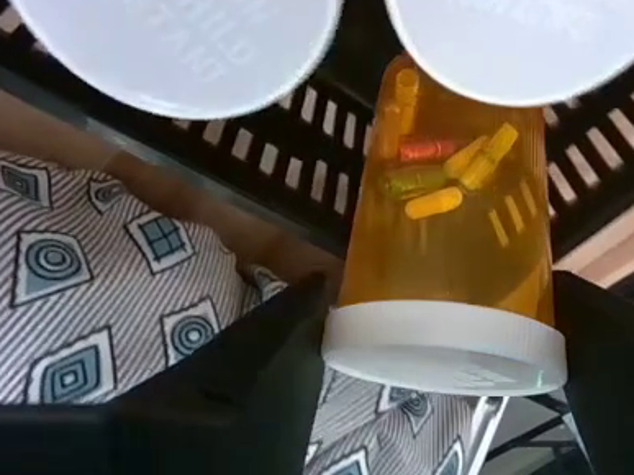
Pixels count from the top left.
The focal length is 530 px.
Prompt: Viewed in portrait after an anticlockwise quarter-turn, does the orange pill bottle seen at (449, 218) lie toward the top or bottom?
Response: top

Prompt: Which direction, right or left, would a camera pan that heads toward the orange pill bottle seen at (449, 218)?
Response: right

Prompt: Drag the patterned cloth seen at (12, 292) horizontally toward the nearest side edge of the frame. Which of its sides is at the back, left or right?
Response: right

